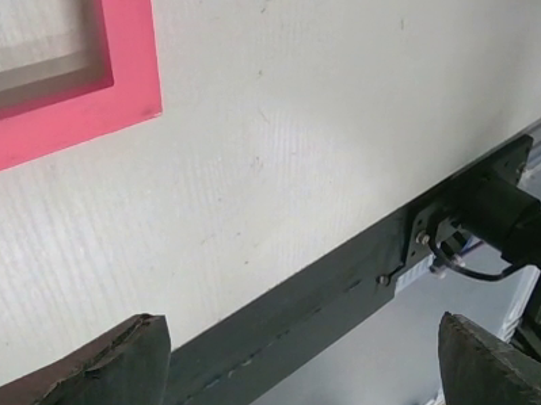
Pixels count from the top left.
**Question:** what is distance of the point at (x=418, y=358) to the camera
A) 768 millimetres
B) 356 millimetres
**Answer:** A)

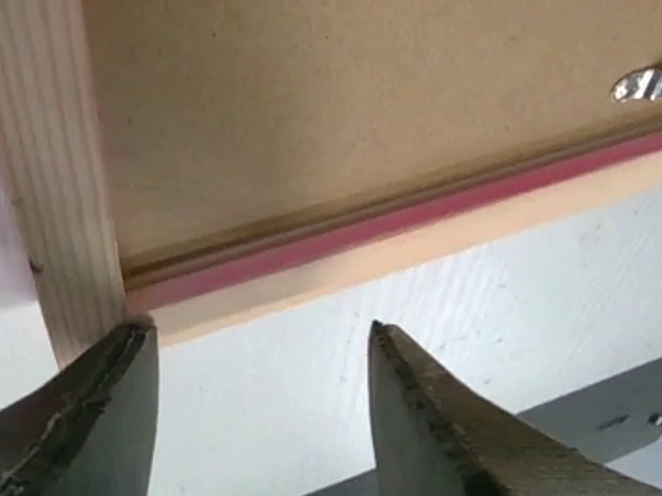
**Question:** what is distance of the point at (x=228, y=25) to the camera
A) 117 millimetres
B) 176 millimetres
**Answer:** A)

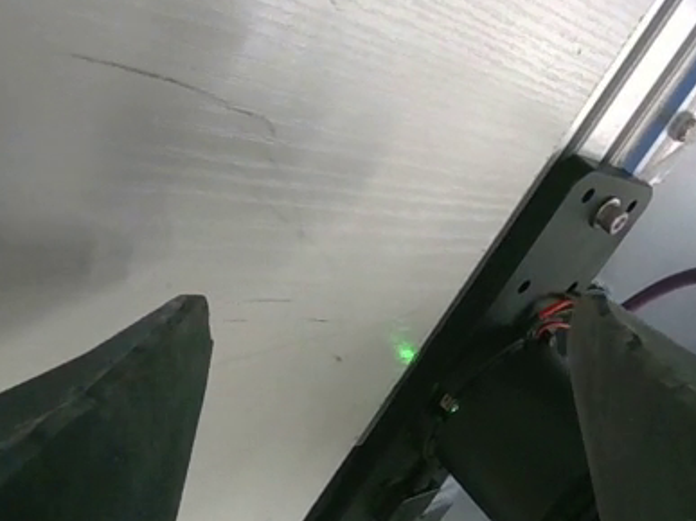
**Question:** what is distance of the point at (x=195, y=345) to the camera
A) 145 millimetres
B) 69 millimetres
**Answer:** A)

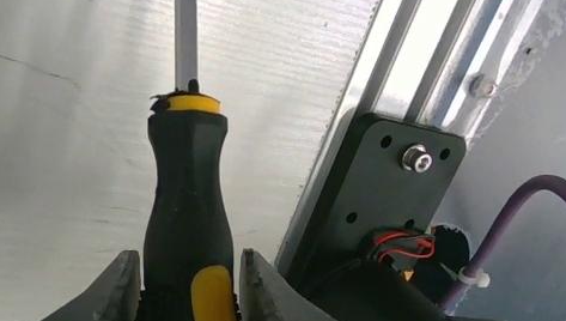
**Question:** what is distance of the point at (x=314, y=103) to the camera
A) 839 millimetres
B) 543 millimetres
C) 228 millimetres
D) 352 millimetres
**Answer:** C)

